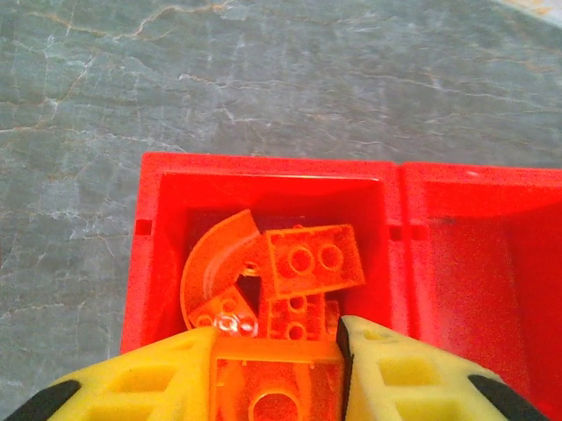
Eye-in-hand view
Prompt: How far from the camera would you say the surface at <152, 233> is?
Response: 0.147 m.

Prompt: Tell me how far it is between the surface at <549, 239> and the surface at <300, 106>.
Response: 0.181 m.

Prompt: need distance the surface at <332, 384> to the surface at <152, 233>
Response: 0.098 m.

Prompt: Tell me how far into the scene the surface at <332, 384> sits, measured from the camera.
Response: 0.081 m.

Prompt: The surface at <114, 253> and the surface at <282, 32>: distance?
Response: 0.206 m.

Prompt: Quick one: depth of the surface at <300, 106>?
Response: 0.256 m.

